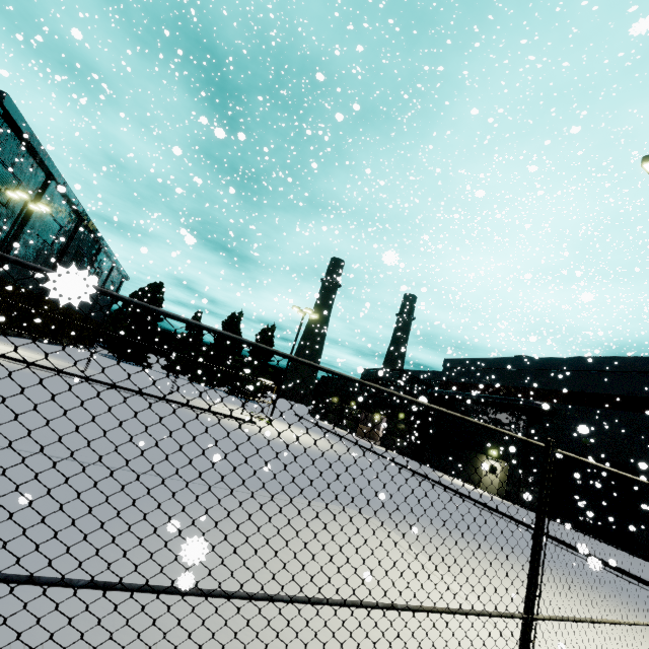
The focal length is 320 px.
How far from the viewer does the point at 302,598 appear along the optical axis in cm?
229

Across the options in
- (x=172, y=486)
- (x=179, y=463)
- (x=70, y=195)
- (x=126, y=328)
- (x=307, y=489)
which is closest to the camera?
(x=172, y=486)

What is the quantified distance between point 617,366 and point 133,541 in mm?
26737

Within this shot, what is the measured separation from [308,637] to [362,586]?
6.02ft

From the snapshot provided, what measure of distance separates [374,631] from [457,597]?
265 centimetres

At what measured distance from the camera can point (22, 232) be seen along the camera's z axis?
29.4 metres

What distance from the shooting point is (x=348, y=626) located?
423 cm

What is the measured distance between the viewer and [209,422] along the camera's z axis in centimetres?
1884

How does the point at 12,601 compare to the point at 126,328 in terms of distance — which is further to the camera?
the point at 126,328

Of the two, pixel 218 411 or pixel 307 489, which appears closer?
pixel 307 489

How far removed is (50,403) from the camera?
39.7ft

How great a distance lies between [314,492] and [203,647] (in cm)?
826

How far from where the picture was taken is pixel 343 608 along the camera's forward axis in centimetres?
457

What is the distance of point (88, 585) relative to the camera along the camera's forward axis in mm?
1823

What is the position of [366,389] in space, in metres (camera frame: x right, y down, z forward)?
(6.03, 9.37, 46.50)

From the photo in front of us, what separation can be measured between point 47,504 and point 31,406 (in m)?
8.29

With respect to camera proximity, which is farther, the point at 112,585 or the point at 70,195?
the point at 70,195

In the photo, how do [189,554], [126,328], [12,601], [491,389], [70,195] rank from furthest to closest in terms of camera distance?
[126,328], [70,195], [491,389], [12,601], [189,554]

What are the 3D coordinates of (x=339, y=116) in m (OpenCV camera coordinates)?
(0.16, -2.20, 3.42)

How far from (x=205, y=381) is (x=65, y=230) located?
27.0 meters

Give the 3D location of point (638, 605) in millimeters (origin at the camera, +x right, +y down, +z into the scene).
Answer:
(9309, 8347, 9625)

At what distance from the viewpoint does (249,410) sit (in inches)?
1329

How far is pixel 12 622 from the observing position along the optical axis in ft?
9.43
